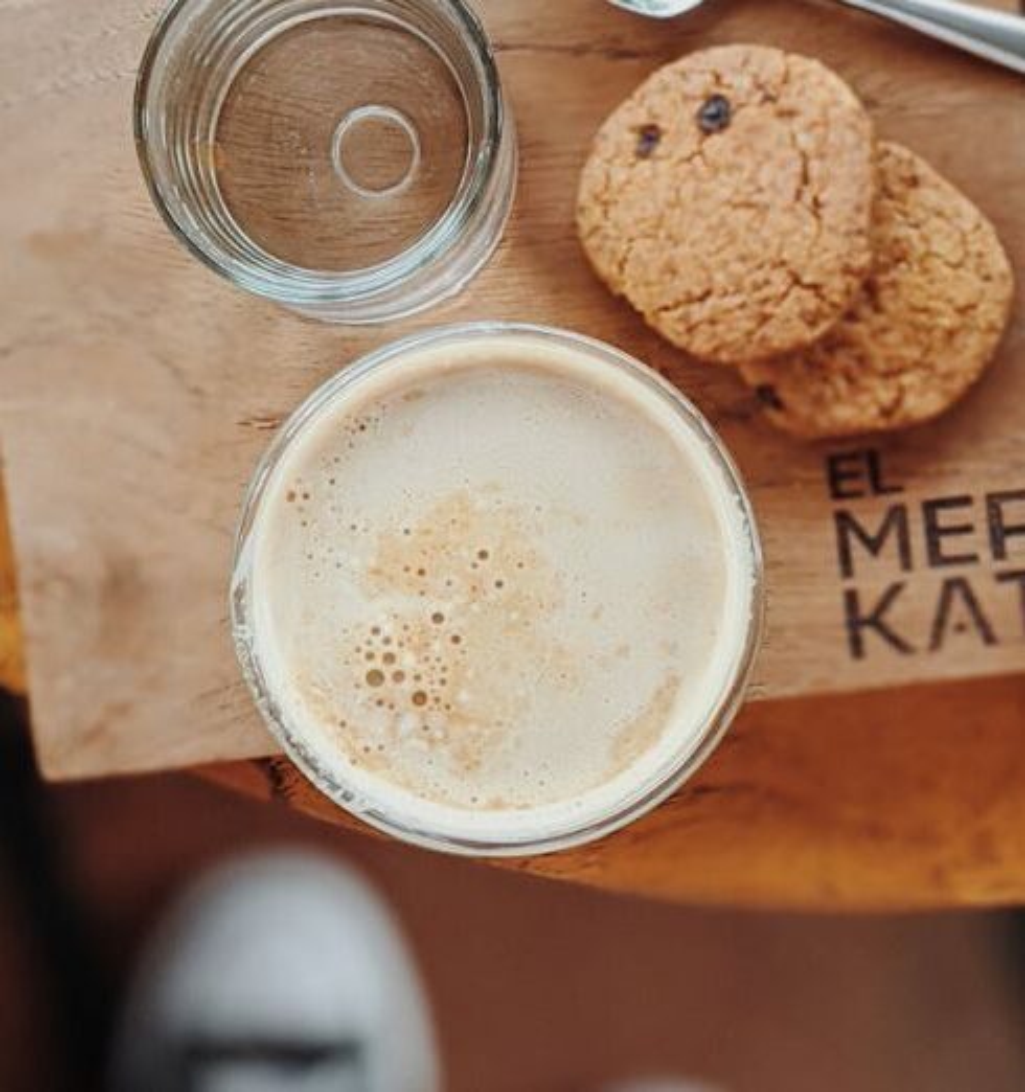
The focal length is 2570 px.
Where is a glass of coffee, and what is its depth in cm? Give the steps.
Position in the image: (498, 588)
Edges: (411, 337), (586, 839)
Size in pixels = sqrt((586 - 411)^2 + (839 - 337)^2) = 532 px
Physical size: about 9.0 cm
Depth = focal length * physical size / size in pixels = 2570 * 9.0 / 532 = 43.5 cm
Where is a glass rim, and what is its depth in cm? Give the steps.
Position in the image: (626, 802)
Edges: (304, 400), (672, 789)
Size in pixels = sqrt((672 - 304)^2 + (789 - 400)^2) = 535 px
Physical size: about 9.0 cm
Depth = focal length * physical size / size in pixels = 2570 * 9.0 / 535 = 43.2 cm
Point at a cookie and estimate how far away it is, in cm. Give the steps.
Position in the image: (733, 201)
Edges: (708, 356), (762, 47)
Size in pixels = sqrt((762 - 708)^2 + (356 - 47)^2) = 314 px
Physical size: about 5.4 cm
Depth = focal length * physical size / size in pixels = 2570 * 5.4 / 314 = 44.2 cm
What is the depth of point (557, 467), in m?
0.432
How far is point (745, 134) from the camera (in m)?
0.437
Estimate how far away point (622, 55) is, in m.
0.457
